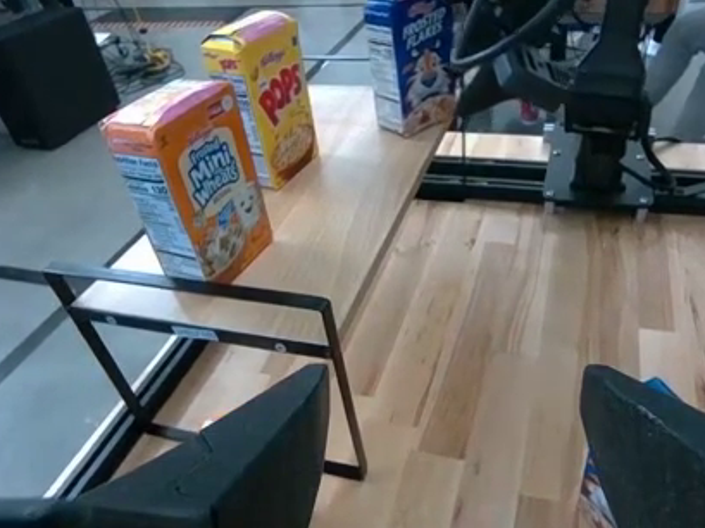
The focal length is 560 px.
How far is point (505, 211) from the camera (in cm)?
69.9
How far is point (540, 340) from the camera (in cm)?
52.9
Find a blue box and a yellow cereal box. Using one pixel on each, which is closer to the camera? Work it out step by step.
Blue box: pixel (405, 14), depth ≈ 47.1 cm
Yellow cereal box: pixel (254, 49), depth ≈ 42.0 cm
Compare the depths: 42.0 < 47.1
Answer: yellow cereal box
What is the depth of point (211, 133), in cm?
34.6
